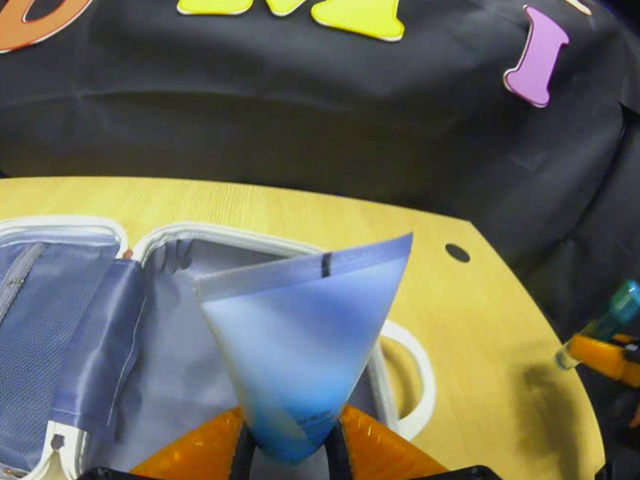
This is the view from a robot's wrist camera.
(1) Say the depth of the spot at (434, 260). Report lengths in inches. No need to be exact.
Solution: 19 in
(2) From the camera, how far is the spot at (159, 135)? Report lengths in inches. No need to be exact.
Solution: 16 in
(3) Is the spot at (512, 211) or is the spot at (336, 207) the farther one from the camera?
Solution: the spot at (512, 211)
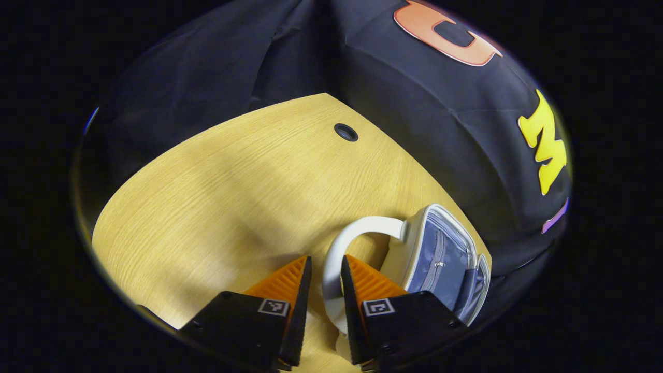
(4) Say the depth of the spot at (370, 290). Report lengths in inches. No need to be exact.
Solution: 3 in
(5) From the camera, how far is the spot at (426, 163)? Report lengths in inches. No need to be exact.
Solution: 16 in
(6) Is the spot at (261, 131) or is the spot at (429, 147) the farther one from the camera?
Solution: the spot at (429, 147)
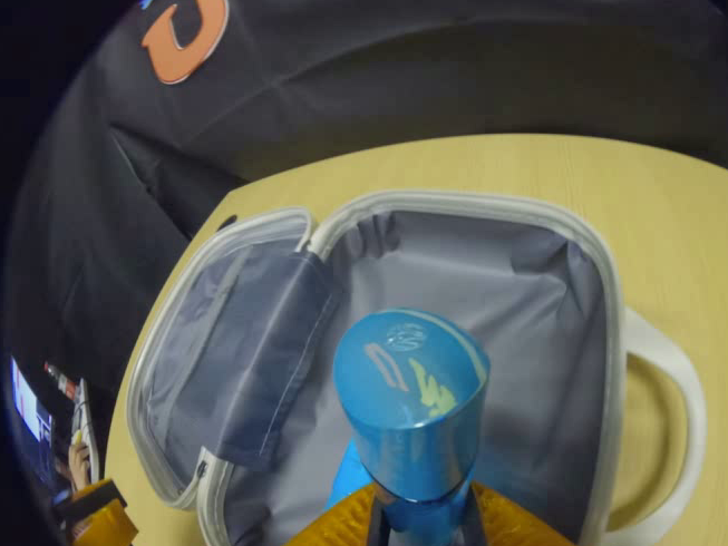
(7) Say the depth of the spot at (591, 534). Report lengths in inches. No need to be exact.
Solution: 3 in
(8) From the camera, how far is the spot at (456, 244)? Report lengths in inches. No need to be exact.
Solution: 10 in
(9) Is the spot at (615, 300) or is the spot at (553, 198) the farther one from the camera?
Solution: the spot at (553, 198)
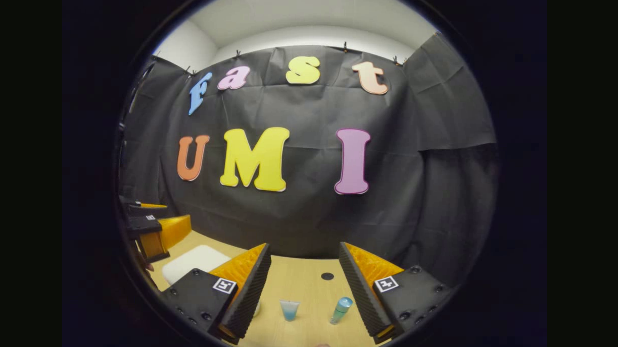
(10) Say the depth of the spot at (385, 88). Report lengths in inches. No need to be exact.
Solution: 30 in
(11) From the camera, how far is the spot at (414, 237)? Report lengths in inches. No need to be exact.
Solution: 30 in
